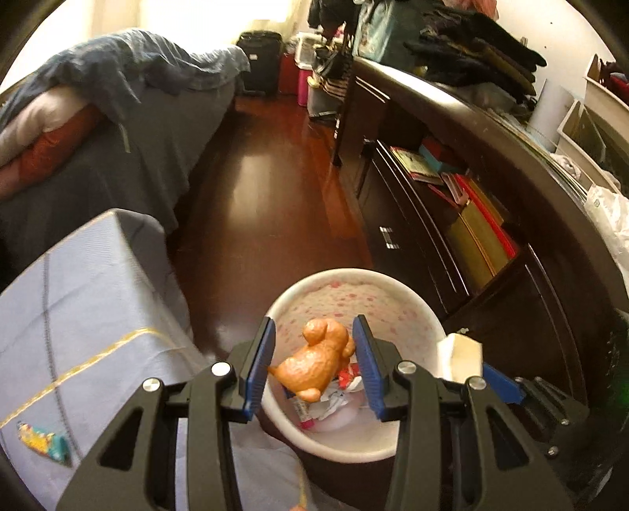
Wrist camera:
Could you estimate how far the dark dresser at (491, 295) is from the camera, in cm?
31.9 centimetres
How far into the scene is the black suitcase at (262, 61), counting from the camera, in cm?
170.9 centimetres
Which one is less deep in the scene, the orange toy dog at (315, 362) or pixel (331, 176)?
the orange toy dog at (315, 362)
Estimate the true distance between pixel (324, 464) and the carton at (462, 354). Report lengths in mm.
504 millimetres
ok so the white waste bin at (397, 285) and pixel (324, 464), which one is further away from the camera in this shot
pixel (324, 464)
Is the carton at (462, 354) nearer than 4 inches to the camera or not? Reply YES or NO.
NO
